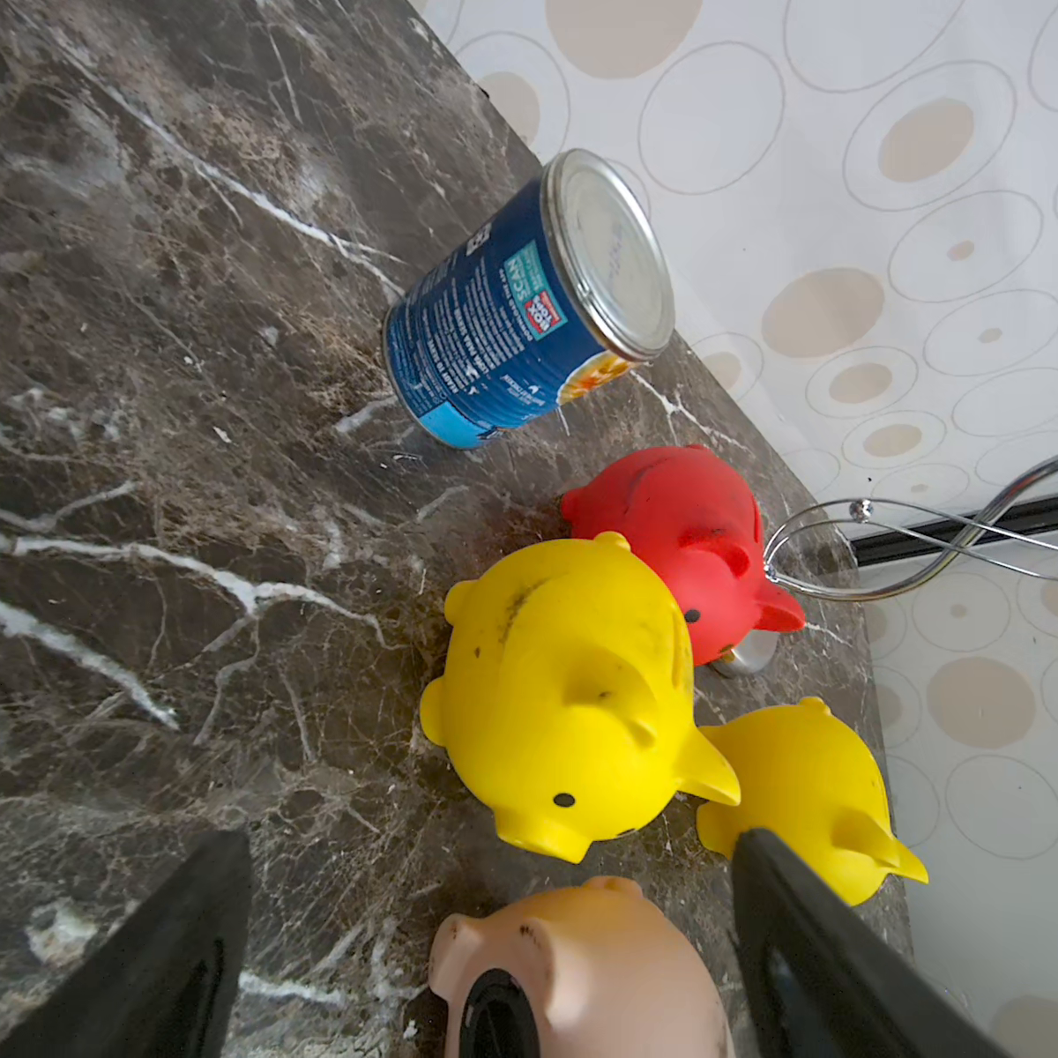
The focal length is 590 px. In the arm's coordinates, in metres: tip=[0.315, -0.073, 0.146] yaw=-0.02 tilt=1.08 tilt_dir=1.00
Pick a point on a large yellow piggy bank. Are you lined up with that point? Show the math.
Large yellow piggy bank: at (556, 711)
Going straight down, the gripper lands at: (182, 823)
Gap right in the picture ≈ 0.086 m
Gap up in the picture ≈ 0.032 m
Picture right, in the arm's axes = (cos(yaw), sin(yaw)) = (cos(-0.02), sin(-0.02)) = (1.000, -0.020)
Picture up, in the arm's axes = (-sin(yaw), cos(yaw)) = (0.020, 1.000)
Move = gap right * picture right + gap up * picture up = 0.086 * (1.000, -0.020) + 0.032 * (0.020, 1.000) = (0.087, 0.030) m
Target = tip + move = (0.315, -0.073) + (0.087, 0.030) = (0.402, -0.043) m
Length of the move = sqrt(0.087^2 + 0.030^2) = 0.092 m
Lined up (within 0.02 m)? 0.092 >= 0.02, so no
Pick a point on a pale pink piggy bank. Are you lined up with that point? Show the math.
Pale pink piggy bank: at (574, 975)
Going straight down, the gripper lands at: (182, 823)
Gap right in the picture ≈ 0.103 m
Gap up in the picture ≈ -0.044 m
Picture right, in the arm's axes = (cos(yaw), sin(yaw)) = (cos(-0.02), sin(-0.02)) = (1.000, -0.020)
Picture up, in the arm's axes = (-sin(yaw), cos(yaw)) = (0.020, 1.000)
Move = gap right * picture right + gap up * picture up = 0.103 * (1.000, -0.020) + (-0.044) * (0.020, 1.000) = (0.102, -0.046) m
Target = tip + move = (0.315, -0.073) + (0.102, -0.046) = (0.417, -0.119) m
Length of the move = sqrt(0.102^2 + (-0.046)^2) = 0.112 m
Lined up (within 0.02 m)? 0.112 >= 0.02, so no
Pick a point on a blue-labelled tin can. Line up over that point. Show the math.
Blue-labelled tin can: at (544, 310)
Going straight down, the gripper lands at: (182, 823)
Gap right in the picture ≈ 0.071 m
Gap up in the picture ≈ 0.169 m
Picture right, in the arm's axes = (cos(yaw), sin(yaw)) = (cos(-0.02), sin(-0.02)) = (1.000, -0.020)
Picture up, in the arm's axes = (-sin(yaw), cos(yaw)) = (0.020, 1.000)
Move = gap right * picture right + gap up * picture up = 0.071 * (1.000, -0.020) + 0.169 * (0.020, 1.000) = (0.074, 0.168) m
Target = tip + move = (0.315, -0.073) + (0.074, 0.168) = (0.389, 0.095) m
Length of the move = sqrt(0.074^2 + 0.168^2) = 0.184 m
Lined up before the move (within 0.02 m)? 0.184 >= 0.02, so no
